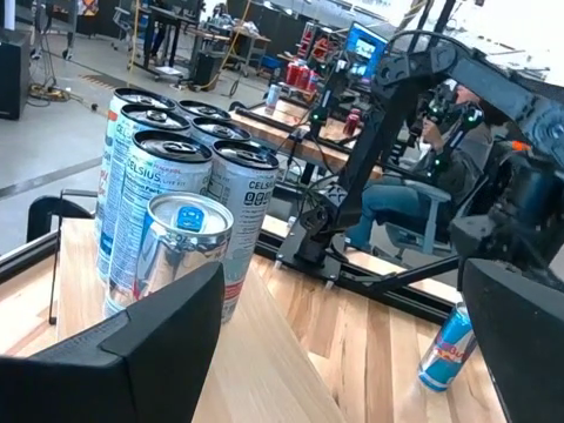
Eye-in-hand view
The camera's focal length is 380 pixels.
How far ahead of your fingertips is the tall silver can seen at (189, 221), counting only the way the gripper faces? Roughly 122 mm.
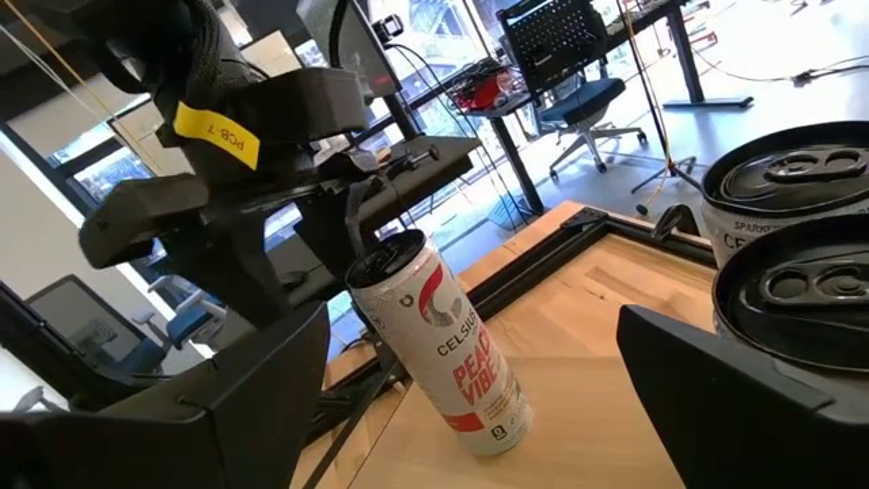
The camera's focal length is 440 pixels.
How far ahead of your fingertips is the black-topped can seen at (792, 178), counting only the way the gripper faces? Roughly 43 mm.
